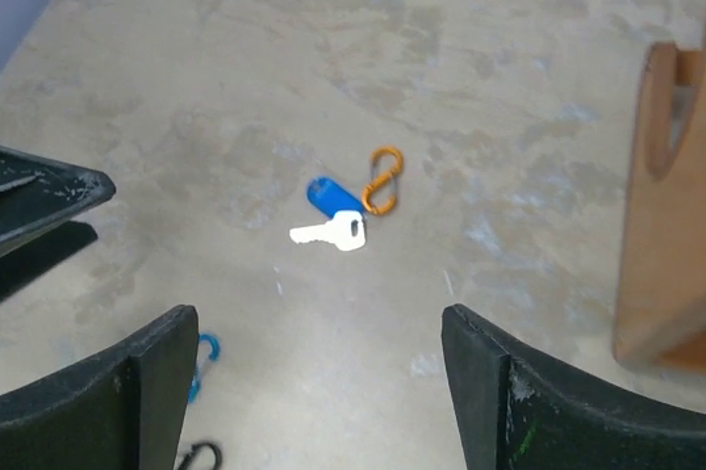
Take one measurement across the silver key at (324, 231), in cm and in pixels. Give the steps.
Physical size ≈ 5.5 cm
Edge pixels: (289, 231), (364, 231)
Size in the image = 364 - 289 = 75 px
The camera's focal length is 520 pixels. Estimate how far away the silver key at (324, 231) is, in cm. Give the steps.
Depth = focal length × physical size / size in the image = 520 × 5.5 / 75 = 38.1 cm
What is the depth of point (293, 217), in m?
0.37
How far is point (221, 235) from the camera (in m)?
0.39
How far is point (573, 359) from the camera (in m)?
0.29
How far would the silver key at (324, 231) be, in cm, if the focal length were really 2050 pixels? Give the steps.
Depth = focal length × physical size / size in the image = 2050 × 5.5 / 75 = 150.3 cm
